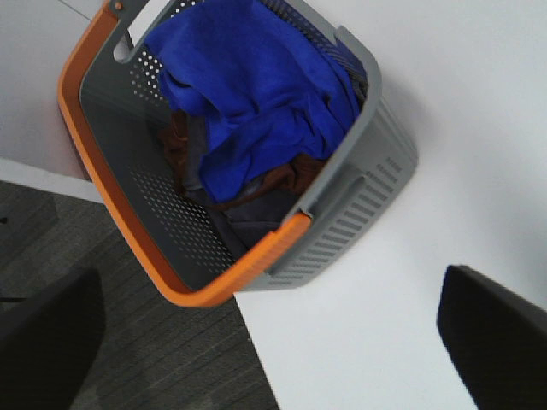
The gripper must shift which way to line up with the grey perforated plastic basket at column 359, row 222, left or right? Hmm, right.
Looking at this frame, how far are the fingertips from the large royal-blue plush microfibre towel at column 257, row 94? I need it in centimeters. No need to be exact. roughly 42cm
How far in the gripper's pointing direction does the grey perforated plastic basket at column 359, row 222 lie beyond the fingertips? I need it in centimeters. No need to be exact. I'd say 29cm.
